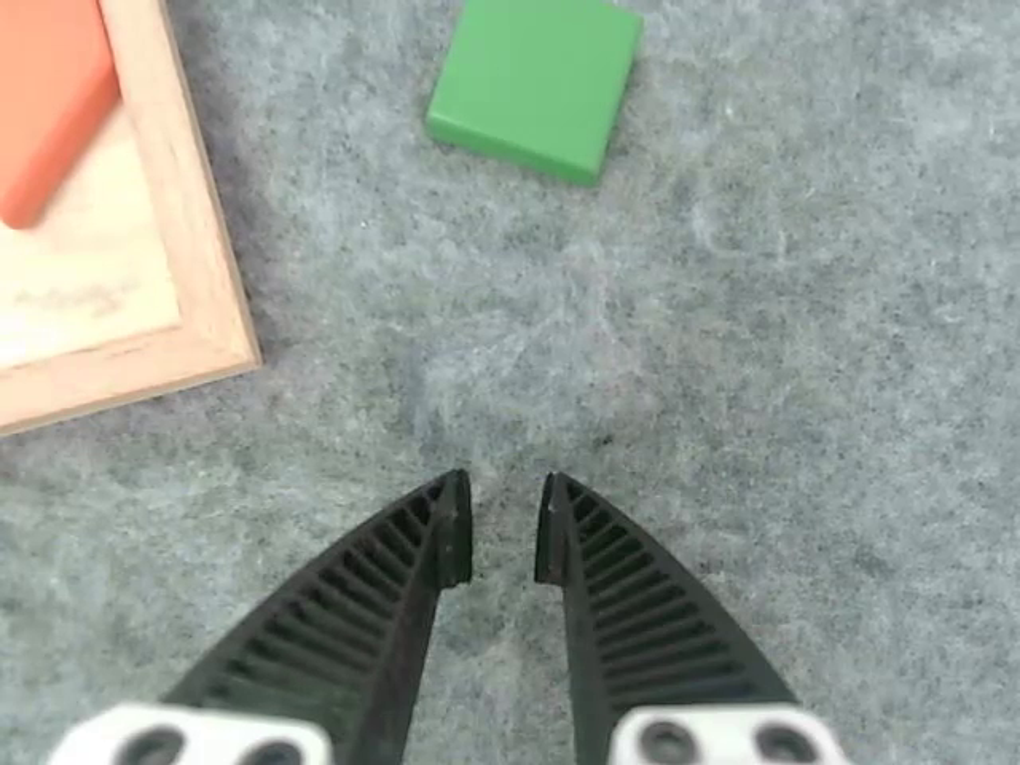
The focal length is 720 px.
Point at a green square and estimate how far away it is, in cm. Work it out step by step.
Position in the image: (537, 82)
Opposite edges: (450, 49), (619, 101)
Apparent size = sqrt((619 - 450)**2 + (101 - 49)**2) = 177 px
True size ~ 3.5 cm
Distance = focal length * true size / apparent size = 720 * 3.5 / 177 = 14.2 cm
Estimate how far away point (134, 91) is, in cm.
13.1
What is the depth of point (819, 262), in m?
0.161
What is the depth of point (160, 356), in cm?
12.9
